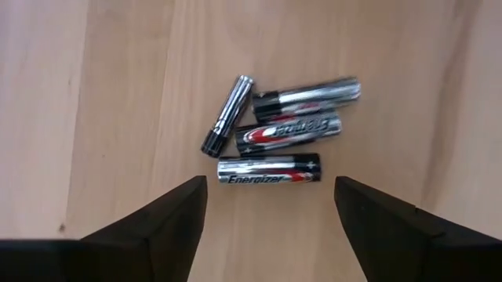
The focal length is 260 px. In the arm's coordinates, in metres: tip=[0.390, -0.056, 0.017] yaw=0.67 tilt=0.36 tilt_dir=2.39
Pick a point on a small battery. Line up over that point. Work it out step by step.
Small battery: at (279, 105)
Spot straight below the gripper: (275, 183)
Offset right in the picture ≈ 0.002 m
Offset up in the picture ≈ 0.037 m
Picture right, in the arm's axes = (cos(yaw), sin(yaw)) = (cos(0.67), sin(0.67)) = (0.784, 0.621)
Picture up, in the arm's axes = (-sin(yaw), cos(yaw)) = (-0.621, 0.784)
Move = offset right · picture right + offset up · picture up = 0.002 · (0.784, 0.621) + 0.037 · (-0.621, 0.784) = (-0.021, 0.030) m
Target = tip + move = (0.390, -0.056) + (-0.021, 0.030) = (0.369, -0.026) m
Length of the move = √((-0.021)² + 0.030²) = 0.037 m
Already lined up (within 0.02 m)? 0.037 ≥ 0.02, so no
